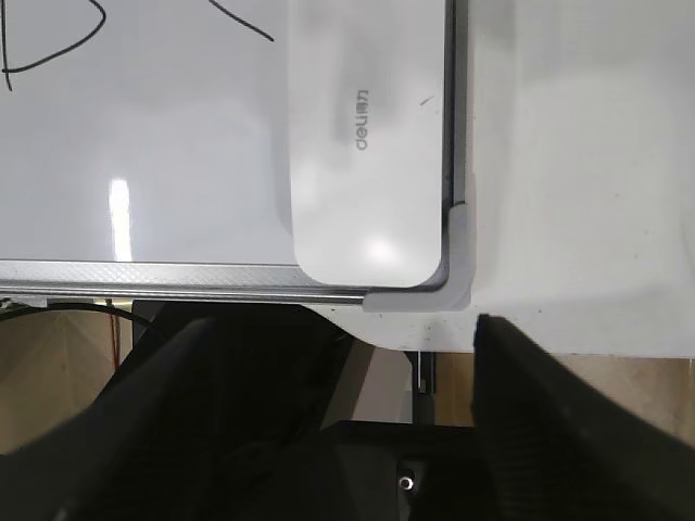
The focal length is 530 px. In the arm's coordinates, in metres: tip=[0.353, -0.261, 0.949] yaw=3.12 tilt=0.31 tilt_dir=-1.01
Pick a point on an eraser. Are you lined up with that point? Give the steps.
Eraser: pixel (369, 142)
Spot straight below the gripper: (383, 261)
Gap right in the picture ≈ -0.006 m
Gap up in the picture ≈ 0.048 m
Picture right, in the arm's axes = (cos(yaw), sin(yaw)) = (cos(3.12), sin(3.12)) = (-1.000, 0.022)
Picture up, in the arm's axes = (-sin(yaw), cos(yaw)) = (-0.022, -1.000)
Move = gap right × picture right + gap up × picture up = -0.006 × (-1.000, 0.022) + 0.048 × (-0.022, -1.000) = (0.005, -0.048) m
Goal = tip + move = (0.353, -0.261) + (0.005, -0.048) = (0.358, -0.309) m
Distance to move = √(0.005² + (-0.048)²) = 0.048 m
Lined up (within 0.02 m)? 0.048 ≥ 0.02, so no
